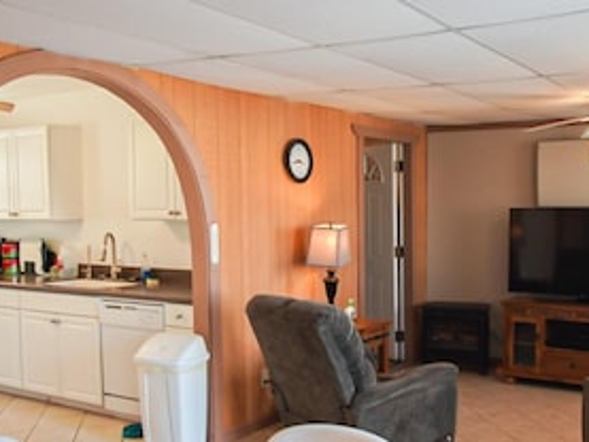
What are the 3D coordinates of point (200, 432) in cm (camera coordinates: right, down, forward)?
(-55, 126, 425)

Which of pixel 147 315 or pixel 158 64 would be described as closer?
pixel 158 64

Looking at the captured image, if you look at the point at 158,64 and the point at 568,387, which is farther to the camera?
the point at 568,387

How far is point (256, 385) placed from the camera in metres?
4.74

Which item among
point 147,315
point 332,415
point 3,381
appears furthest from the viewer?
point 3,381

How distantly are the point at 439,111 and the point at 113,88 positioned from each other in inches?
109

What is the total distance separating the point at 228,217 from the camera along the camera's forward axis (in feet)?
14.9

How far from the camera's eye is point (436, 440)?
12.7 feet

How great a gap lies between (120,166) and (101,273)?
3.00 ft

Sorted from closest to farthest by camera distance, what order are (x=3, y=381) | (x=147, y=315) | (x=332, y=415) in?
(x=332, y=415) → (x=147, y=315) → (x=3, y=381)

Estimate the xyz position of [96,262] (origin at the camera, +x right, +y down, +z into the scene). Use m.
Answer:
(-1.63, 0.35, 6.01)

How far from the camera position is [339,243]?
5.04m

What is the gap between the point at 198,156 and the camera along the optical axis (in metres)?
4.32

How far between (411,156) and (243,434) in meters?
3.16

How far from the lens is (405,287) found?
21.7ft

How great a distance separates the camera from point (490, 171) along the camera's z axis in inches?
258

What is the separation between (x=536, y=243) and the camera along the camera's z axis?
19.8 feet

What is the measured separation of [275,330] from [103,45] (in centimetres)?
161

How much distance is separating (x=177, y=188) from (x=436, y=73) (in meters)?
2.14

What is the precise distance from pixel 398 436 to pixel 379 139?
332cm

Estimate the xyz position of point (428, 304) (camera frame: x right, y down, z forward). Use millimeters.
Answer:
(1218, 763, 6421)

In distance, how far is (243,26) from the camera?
2941 millimetres
